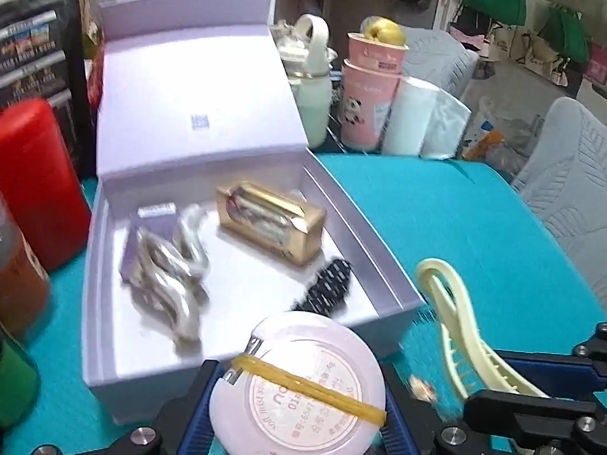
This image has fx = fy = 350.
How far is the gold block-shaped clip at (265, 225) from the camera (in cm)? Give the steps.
Physical size ≈ 5.3 cm
Edges: (256, 245), (282, 193)
Size in pixels = √((282 − 256)² + (245 − 193)²) = 58 px
Depth = focal length × physical size ÷ size in pixels = 350 × 5.3 ÷ 58 = 32.0 cm
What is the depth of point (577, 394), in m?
0.104
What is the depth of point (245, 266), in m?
0.307
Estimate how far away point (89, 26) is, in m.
0.428
